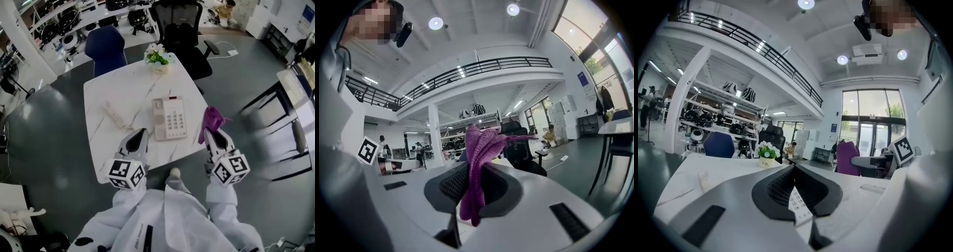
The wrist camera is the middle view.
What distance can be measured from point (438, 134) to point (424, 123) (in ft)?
9.512

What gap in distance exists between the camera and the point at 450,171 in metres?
0.071

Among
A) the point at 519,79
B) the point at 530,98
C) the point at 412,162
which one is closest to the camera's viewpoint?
the point at 412,162

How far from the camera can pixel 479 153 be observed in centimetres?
9.5

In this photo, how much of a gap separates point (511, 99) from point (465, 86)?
2.757m

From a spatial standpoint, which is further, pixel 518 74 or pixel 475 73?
pixel 475 73

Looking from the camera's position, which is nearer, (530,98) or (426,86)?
(426,86)

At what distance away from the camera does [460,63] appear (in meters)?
3.380

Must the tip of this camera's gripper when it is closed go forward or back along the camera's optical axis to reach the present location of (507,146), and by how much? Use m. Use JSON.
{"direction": "forward", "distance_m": 1.039}

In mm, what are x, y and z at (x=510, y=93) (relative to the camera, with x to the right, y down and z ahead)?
(1577, -1436, 3053)

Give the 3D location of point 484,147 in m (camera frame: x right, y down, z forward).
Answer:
(0.013, 0.030, 0.097)

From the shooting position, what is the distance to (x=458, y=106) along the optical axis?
11.488 feet

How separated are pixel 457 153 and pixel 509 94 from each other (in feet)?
10.841

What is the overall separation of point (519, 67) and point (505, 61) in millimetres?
766

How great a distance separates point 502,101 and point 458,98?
8.235 ft

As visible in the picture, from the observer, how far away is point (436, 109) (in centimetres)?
243.3

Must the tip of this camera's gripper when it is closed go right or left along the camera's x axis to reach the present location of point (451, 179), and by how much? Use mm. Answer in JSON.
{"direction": "left", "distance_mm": 17}

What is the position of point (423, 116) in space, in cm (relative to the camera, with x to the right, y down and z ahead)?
(-265.7, -42.7, 330.6)

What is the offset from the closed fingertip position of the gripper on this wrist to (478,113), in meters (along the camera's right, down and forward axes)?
(0.099, -0.381, 2.016)

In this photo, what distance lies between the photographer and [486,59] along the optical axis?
2.488m

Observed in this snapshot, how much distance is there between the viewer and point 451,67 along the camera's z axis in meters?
3.482

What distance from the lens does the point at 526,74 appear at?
1.828m

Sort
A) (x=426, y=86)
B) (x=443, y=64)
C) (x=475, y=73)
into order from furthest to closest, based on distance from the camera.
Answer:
(x=443, y=64) > (x=426, y=86) > (x=475, y=73)

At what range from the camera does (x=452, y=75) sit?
8.303ft

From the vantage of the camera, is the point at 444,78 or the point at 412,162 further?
the point at 444,78

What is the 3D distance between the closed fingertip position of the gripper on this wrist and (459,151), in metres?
2.332

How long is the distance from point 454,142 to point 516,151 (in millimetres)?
1865
